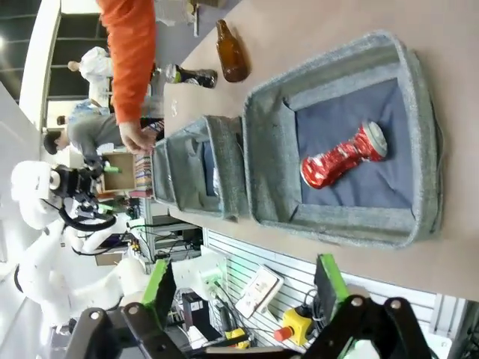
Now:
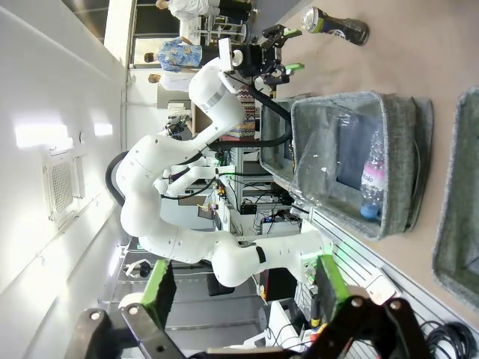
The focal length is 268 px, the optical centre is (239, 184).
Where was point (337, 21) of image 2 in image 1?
[191, 72]
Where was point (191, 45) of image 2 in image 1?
[99, 107]
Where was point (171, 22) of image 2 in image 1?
[81, 85]
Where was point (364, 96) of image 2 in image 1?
[199, 120]
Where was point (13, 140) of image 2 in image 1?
out of view
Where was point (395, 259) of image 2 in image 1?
[252, 238]
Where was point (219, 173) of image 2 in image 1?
[130, 226]
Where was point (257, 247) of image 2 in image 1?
hidden
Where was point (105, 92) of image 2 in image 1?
[20, 156]
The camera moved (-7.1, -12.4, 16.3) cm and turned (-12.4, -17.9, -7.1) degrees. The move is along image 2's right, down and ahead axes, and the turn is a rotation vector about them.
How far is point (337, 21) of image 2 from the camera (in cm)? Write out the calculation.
In image 1: (191, 72)
Lens distortion: too large to triangulate
Depth ≈ 42.3 cm
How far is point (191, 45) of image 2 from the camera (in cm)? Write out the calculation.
In image 1: (99, 107)
Lens distortion: too large to triangulate
Depth ≈ 359.2 cm
